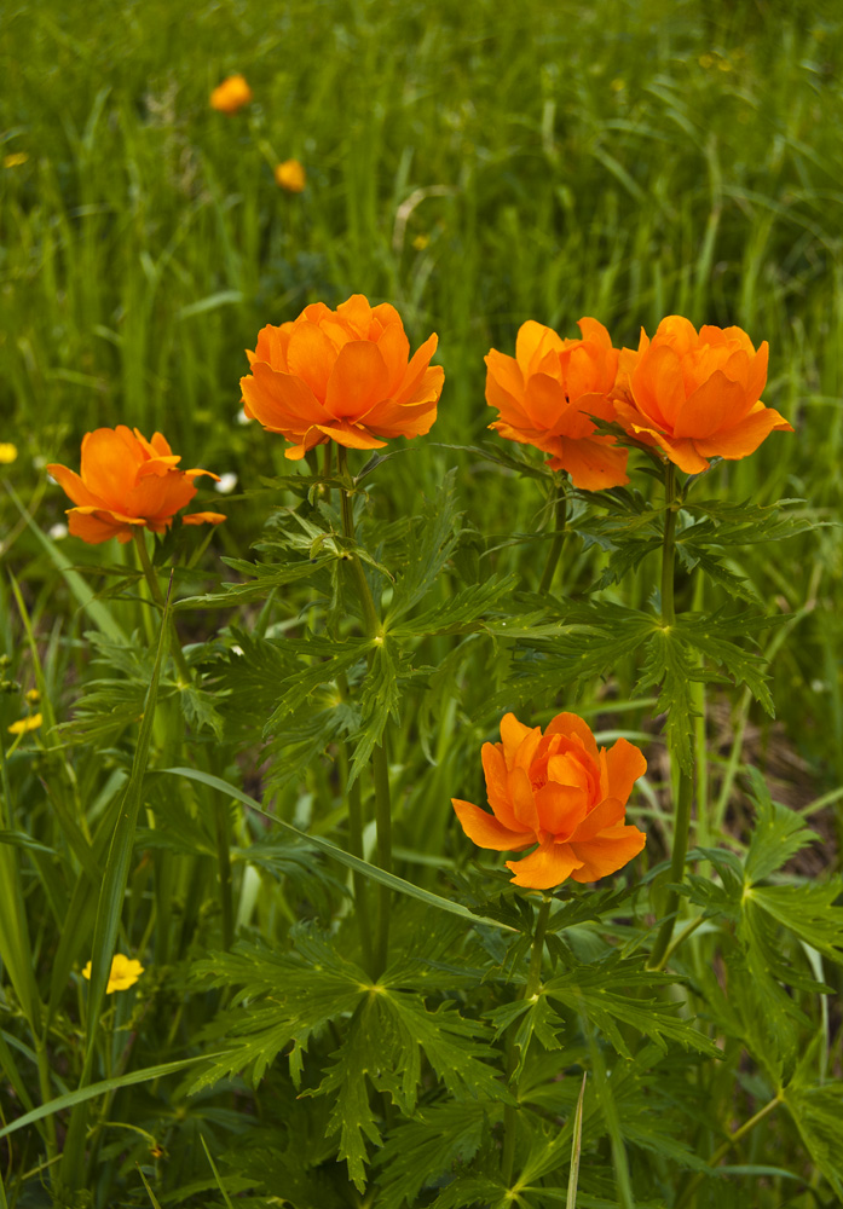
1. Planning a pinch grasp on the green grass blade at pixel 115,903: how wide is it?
0.005 m
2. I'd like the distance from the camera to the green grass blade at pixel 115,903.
0.403 m
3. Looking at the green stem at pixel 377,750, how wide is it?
0.003 m
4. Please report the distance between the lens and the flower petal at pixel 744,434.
0.382 m
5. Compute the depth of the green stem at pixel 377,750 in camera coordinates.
0.393 m
